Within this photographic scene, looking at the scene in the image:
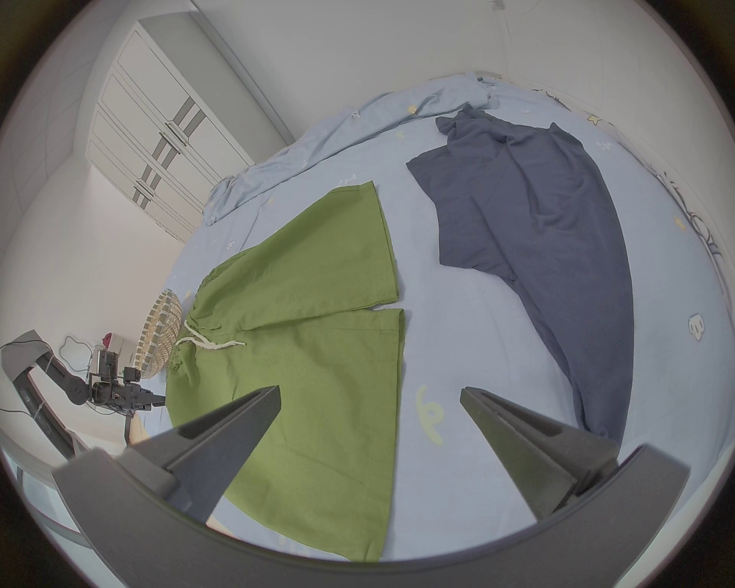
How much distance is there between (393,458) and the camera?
0.141m

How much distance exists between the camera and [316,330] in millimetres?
226

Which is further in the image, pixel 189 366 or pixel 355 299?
pixel 189 366

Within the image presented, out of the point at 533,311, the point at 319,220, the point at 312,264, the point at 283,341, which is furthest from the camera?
the point at 319,220

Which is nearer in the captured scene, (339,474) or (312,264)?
(339,474)

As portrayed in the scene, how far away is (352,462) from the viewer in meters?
0.150

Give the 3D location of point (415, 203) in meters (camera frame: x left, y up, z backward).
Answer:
(-0.076, 0.142, -0.288)

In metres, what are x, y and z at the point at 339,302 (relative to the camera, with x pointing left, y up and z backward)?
(0.032, -0.009, -0.230)

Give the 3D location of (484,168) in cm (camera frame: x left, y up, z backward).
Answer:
(-18.5, 19.8, -25.2)

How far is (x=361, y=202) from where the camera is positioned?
0.336 metres

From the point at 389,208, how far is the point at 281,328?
0.803ft

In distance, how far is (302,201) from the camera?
45.2 centimetres

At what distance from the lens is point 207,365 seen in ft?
0.938

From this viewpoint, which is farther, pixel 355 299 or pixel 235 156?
pixel 235 156

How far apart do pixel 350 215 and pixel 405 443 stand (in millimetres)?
328

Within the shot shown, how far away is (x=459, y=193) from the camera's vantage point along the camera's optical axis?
25.2cm

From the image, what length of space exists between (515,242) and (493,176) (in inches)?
5.44

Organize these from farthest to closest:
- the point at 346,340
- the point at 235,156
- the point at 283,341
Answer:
the point at 235,156, the point at 283,341, the point at 346,340

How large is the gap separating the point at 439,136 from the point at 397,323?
463 mm

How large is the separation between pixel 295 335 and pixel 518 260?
0.873 ft

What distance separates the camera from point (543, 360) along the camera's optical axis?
13.2 centimetres

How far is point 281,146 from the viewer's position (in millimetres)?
1272

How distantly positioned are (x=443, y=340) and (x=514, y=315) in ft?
0.243
